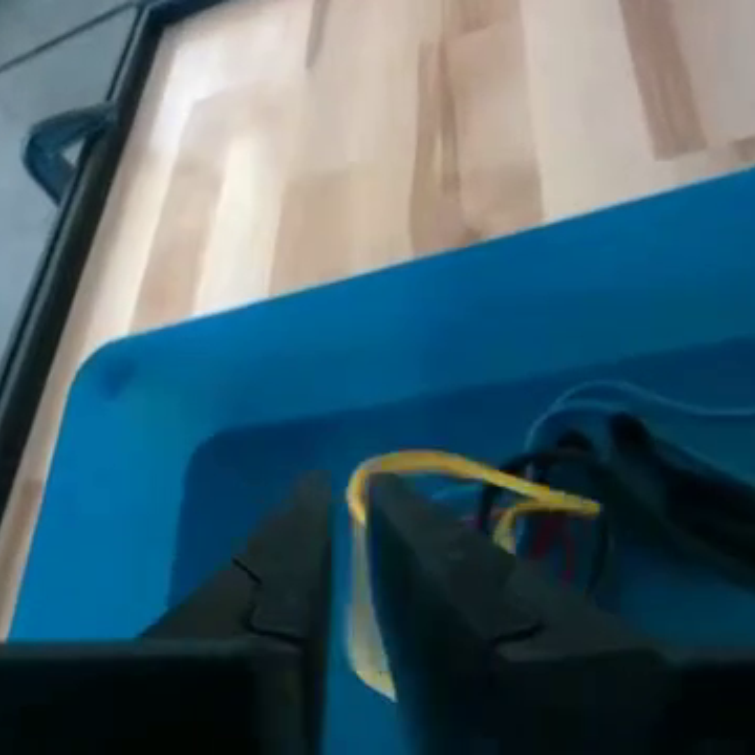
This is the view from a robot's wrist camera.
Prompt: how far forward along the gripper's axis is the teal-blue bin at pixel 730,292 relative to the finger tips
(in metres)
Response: 0.109

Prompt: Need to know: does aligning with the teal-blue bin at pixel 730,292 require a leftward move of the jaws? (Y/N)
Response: N

